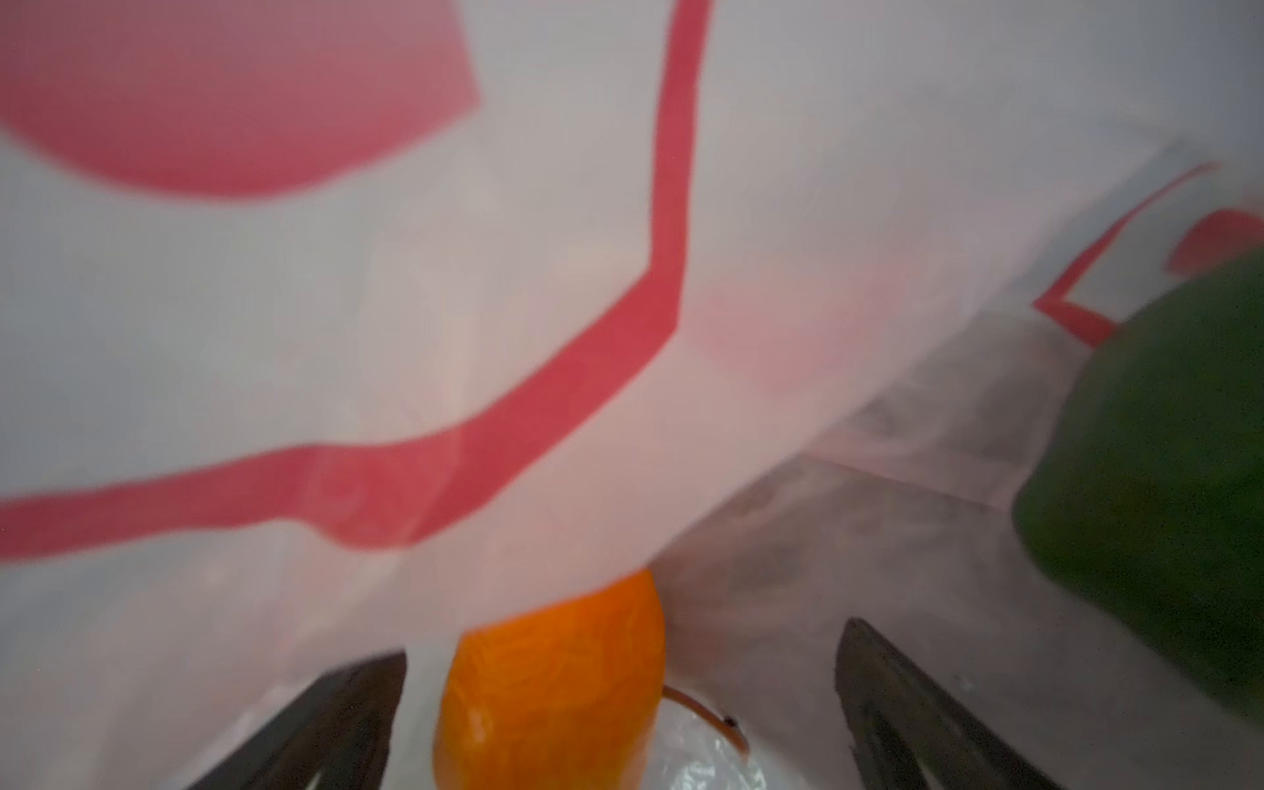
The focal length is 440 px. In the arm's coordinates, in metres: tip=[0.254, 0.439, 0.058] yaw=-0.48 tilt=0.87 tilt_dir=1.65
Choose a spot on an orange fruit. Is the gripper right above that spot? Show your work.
Orange fruit: pixel (528, 742)
Spot straight below the gripper: (620, 641)
Offset right in the image ≈ -0.011 m
Offset up in the image ≈ -0.015 m
Image right, in the arm's axes = (cos(yaw), sin(yaw)) = (cos(-0.48), sin(-0.48)) = (0.887, -0.462)
Image up, in the arm's axes = (-sin(yaw), cos(yaw)) = (0.462, 0.887)
Move = offset right * image right + offset up * image up = -0.011 * (0.887, -0.462) + (-0.015) * (0.462, 0.887) = (-0.017, -0.008) m
Goal = tip + move = (0.254, 0.439) + (-0.017, -0.008) = (0.237, 0.431) m
Distance to move = sqrt((-0.017)^2 + (-0.008)^2) = 0.019 m
Lined up (within 0.02 m)? 0.019 < 0.02, so yes
